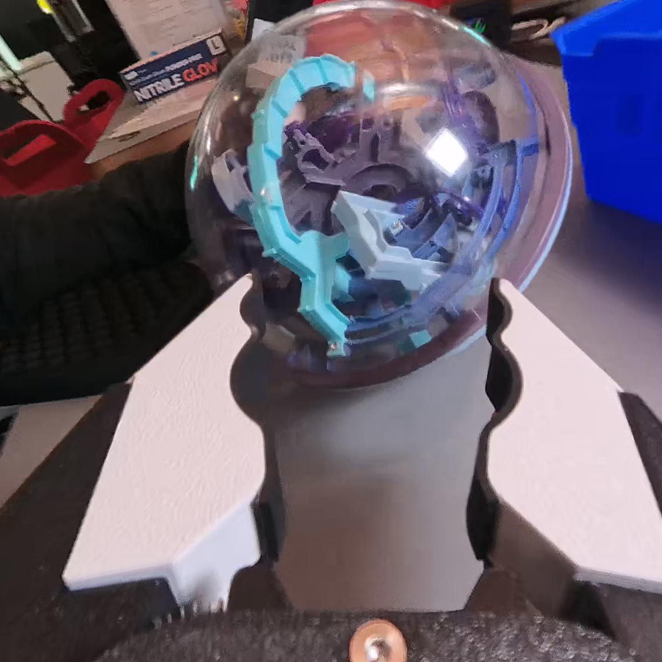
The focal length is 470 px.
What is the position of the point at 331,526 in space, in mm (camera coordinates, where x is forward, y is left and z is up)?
(195, -2, -79)

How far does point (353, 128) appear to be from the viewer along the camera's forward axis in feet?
0.49

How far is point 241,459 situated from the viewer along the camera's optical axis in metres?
0.08

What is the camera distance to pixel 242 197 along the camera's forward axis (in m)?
0.16

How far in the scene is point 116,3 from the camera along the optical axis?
1.04 meters

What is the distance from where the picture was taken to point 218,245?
17.0cm

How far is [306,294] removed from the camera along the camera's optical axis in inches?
5.62

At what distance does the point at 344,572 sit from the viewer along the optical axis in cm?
18.0

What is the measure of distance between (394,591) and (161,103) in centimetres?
96.2

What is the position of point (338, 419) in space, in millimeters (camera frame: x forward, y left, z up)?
(236, -6, -43)

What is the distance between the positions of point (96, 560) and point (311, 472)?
0.520 feet

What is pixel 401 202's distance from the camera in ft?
0.48

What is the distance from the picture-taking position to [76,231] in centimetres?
42.2

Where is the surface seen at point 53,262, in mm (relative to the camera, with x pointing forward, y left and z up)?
(426, 228, 59)
